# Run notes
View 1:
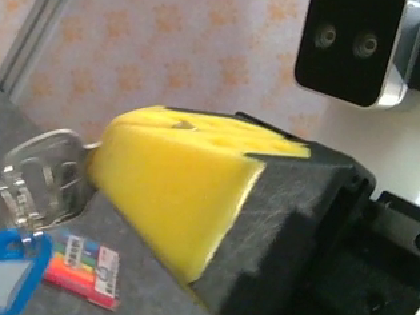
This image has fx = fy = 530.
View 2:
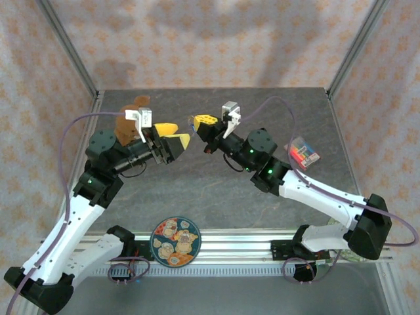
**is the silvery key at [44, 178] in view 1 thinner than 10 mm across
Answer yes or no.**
No.

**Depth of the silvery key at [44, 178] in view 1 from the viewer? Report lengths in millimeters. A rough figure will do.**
Roughly 125 mm.

